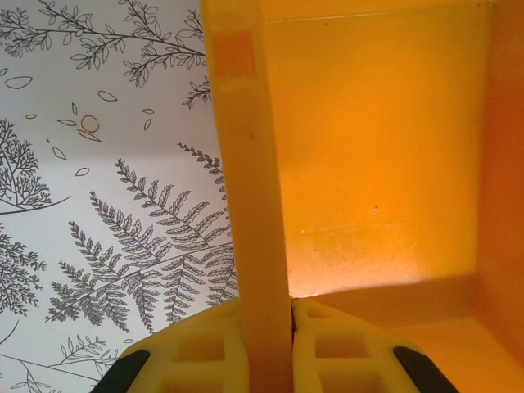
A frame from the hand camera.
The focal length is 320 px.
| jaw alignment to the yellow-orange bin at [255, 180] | Left by 0.3 centimetres, up by 4.9 centimetres. |
